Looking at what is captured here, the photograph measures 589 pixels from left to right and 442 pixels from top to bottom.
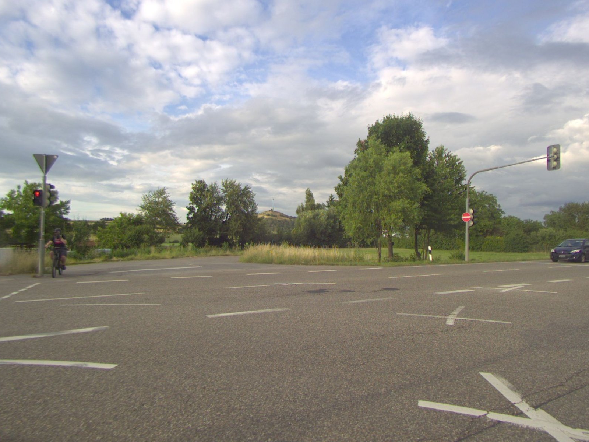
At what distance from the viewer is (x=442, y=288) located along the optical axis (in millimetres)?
10127

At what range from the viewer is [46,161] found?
1320cm

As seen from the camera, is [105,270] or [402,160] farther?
[402,160]

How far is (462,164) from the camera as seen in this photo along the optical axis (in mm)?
30055

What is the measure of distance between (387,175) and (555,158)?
9.48m

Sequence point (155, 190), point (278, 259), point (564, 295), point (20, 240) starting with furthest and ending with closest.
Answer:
point (155, 190), point (20, 240), point (278, 259), point (564, 295)

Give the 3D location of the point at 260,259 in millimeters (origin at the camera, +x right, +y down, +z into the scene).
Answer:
(-2130, 2269, 22302)

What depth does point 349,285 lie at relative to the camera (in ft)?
34.9

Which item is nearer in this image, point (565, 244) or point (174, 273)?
point (174, 273)

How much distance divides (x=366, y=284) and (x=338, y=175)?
23.6 meters

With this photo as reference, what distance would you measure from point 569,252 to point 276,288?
936 inches

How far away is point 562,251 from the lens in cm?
2446

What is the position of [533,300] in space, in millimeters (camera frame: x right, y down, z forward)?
(5503, 1748, 8459)

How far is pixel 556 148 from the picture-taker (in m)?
21.0

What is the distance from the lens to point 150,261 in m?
21.7

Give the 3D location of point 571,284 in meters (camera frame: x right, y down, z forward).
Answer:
(8.32, 1.85, 11.06)

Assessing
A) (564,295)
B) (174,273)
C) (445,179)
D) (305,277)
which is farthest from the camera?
(445,179)

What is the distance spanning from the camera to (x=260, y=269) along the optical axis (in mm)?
15619

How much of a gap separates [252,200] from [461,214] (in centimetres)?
5633

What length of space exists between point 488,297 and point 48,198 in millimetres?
14844

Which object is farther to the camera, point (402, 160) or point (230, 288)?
point (402, 160)

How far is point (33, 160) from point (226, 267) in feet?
27.5

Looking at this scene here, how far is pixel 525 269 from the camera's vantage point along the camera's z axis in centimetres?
1624
